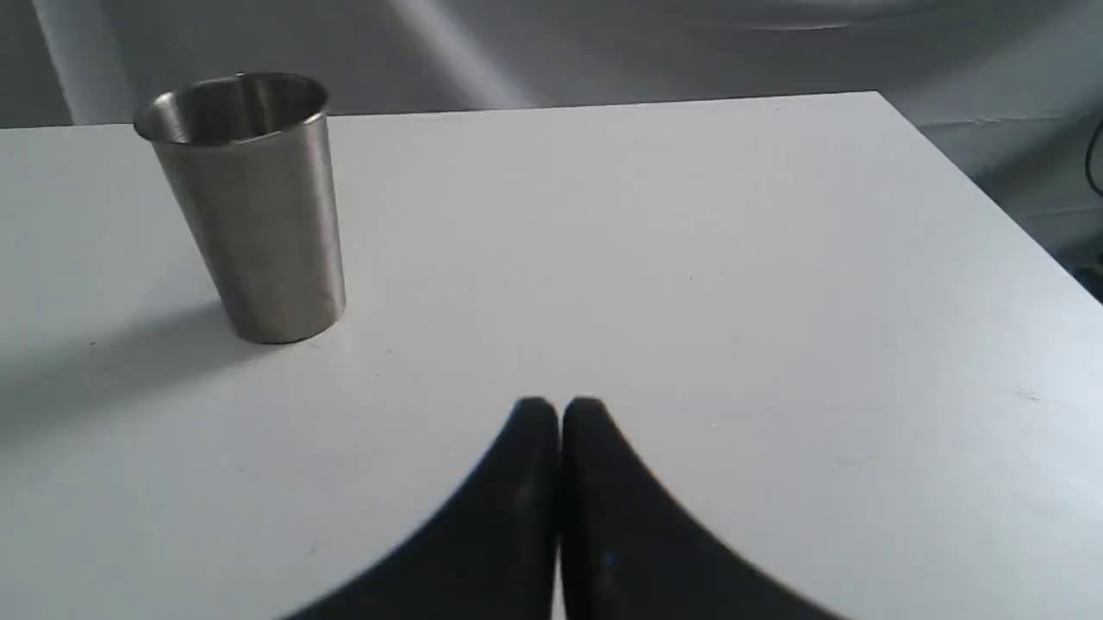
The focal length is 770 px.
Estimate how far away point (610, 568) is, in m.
0.070
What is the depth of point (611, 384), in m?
0.387
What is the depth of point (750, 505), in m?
0.326
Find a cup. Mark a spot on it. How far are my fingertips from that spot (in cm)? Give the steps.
Where the fingertips would meet: at (565, 460), depth ≈ 12.1 cm
Cup: at (250, 206), depth ≈ 35.8 cm
Forward = object depth − fingertip depth = 35.8 − 12.1 = 23.7 cm
Right of the fingertips ≈ -14.1 cm
Down from the fingertips ≈ -6.6 cm
Distance = √(forward² + right² + down²) = √(23.7² + (-14.1)² + (-6.6)²) = 28.4 cm
